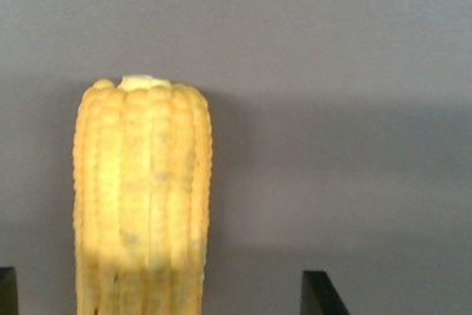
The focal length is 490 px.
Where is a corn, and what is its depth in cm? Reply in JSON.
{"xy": [144, 129], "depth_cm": 16.3}
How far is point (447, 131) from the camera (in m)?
0.204
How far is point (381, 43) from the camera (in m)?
0.200
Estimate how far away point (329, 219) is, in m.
0.211
